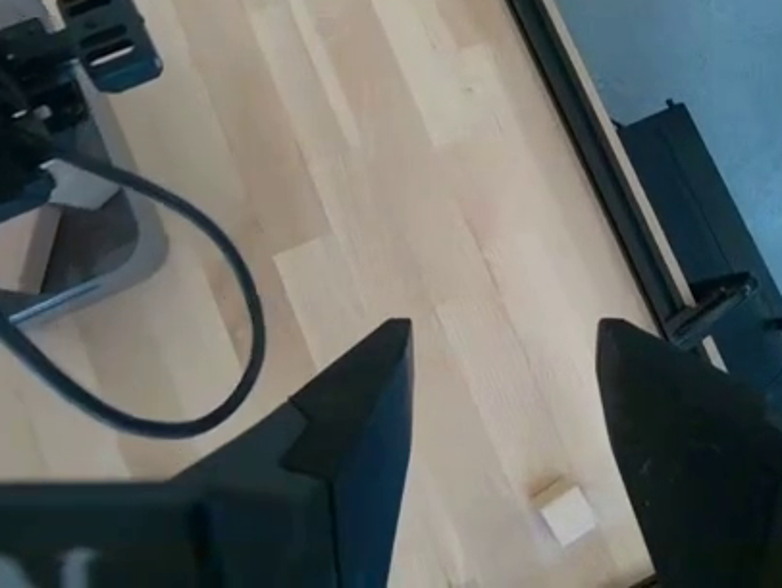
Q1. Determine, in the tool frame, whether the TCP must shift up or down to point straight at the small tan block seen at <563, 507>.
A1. down

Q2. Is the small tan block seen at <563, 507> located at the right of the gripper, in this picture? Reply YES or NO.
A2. YES

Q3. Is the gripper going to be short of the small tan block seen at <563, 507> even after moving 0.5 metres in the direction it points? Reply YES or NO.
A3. NO

